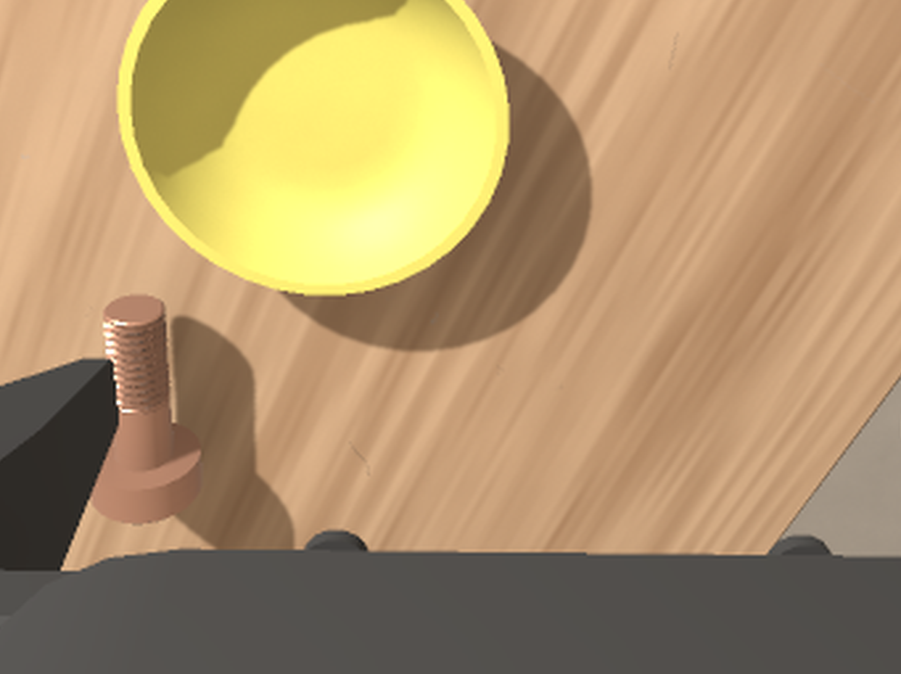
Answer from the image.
From the fingertips, the nearer of the bowl seen at column 313, row 109 and the bolt seen at column 144, row 442 is the bowl.
The gap between the jaw tips and the surface at column 54, row 117 is about 17.9 centimeters.
The lateral offset of the surface at column 759, row 418 from the gripper fingertips is 8.1 centimeters right.
Measured along the approach axis, the fingertips are short of the surface at column 759, row 418 by 14.5 centimeters.
